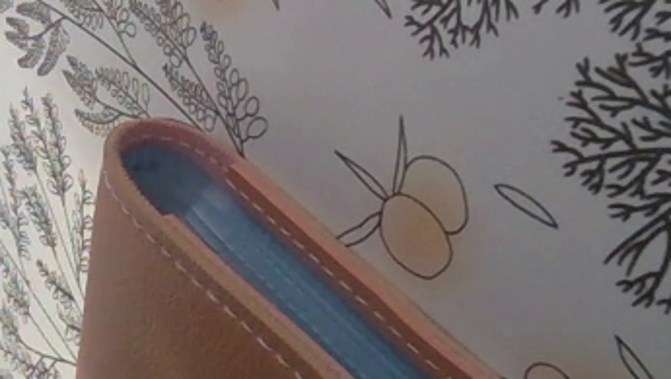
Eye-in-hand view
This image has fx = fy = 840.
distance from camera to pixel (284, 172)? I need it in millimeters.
Roughly 112 mm.
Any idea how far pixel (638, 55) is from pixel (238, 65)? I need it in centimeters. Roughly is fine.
Straight line: 6 cm.
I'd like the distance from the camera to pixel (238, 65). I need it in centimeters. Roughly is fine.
It's roughly 11 cm from the lens.
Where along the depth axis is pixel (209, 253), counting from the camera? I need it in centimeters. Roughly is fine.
I'd say 10 cm.
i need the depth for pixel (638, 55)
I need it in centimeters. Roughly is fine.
Approximately 7 cm.
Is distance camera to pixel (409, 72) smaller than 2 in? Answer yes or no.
No
